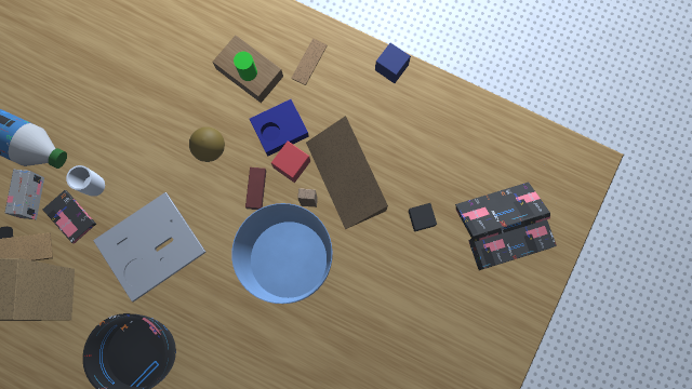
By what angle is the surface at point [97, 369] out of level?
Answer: 87°
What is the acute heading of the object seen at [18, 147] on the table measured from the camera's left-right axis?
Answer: 24°
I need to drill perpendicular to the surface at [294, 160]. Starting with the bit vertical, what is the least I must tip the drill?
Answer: 0°
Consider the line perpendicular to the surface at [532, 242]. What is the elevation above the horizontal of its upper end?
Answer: 90°
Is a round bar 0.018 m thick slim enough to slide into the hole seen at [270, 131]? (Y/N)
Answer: Y
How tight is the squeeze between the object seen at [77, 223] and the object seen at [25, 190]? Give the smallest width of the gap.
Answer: 0.011 m
